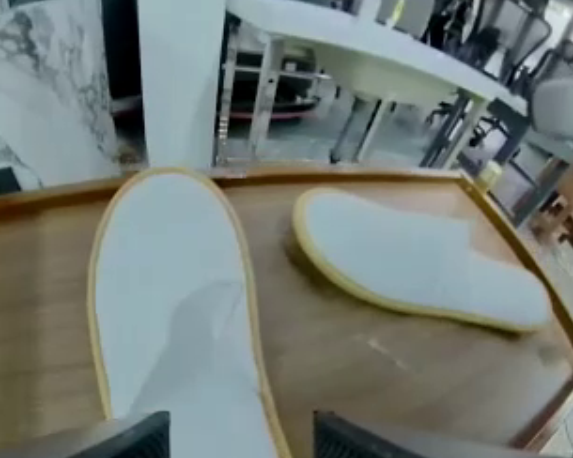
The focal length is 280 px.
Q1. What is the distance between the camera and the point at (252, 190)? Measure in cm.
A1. 24.9 cm

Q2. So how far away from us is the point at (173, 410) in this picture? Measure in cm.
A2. 11.9 cm

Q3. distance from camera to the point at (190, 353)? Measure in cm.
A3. 14.1 cm

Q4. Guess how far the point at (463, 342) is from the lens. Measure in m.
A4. 0.205 m

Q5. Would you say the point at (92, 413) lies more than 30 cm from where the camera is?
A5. no

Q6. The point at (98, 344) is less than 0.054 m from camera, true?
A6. no

